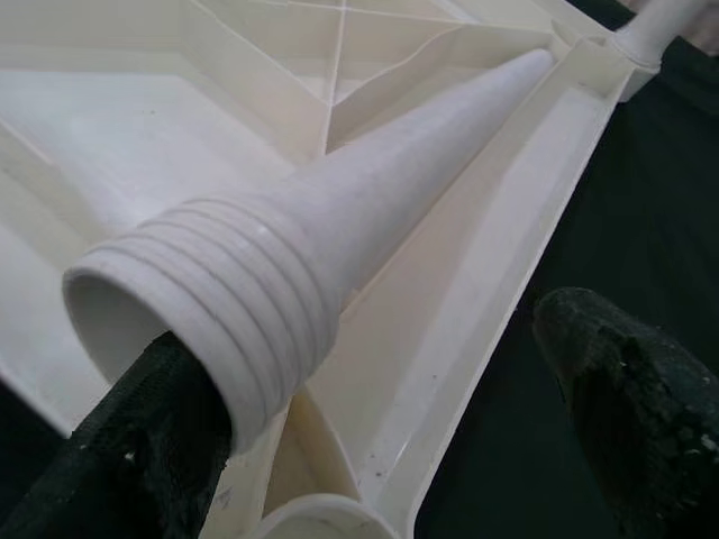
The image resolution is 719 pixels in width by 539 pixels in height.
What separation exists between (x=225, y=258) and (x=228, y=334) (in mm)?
11

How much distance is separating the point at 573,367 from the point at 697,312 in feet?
0.91

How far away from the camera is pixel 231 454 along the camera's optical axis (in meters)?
0.07

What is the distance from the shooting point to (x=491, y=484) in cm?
16.4

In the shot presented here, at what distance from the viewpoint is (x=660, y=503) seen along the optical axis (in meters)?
0.06

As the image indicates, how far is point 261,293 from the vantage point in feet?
0.23

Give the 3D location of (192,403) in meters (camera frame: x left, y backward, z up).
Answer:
(0.023, -0.065, -0.020)

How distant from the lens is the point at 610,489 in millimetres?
71

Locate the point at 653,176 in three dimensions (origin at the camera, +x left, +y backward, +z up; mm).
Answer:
(-237, -360, 70)

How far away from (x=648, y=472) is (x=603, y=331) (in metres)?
0.02

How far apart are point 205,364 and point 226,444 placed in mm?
16

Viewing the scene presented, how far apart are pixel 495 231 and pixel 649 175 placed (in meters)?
0.21

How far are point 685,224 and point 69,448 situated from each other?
0.41m

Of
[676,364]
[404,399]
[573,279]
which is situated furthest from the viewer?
[573,279]

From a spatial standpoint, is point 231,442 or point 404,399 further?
point 404,399

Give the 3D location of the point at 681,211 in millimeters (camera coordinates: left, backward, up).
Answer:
(-252, -351, 41)

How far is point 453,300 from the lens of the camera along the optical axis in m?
0.20

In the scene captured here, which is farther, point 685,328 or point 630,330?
point 685,328

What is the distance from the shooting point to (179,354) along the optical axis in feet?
0.21

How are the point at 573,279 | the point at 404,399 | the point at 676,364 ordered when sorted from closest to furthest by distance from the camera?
the point at 676,364 < the point at 404,399 < the point at 573,279

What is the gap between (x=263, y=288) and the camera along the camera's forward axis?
2.79 inches

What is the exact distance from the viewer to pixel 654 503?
0.206ft

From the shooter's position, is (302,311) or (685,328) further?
(685,328)
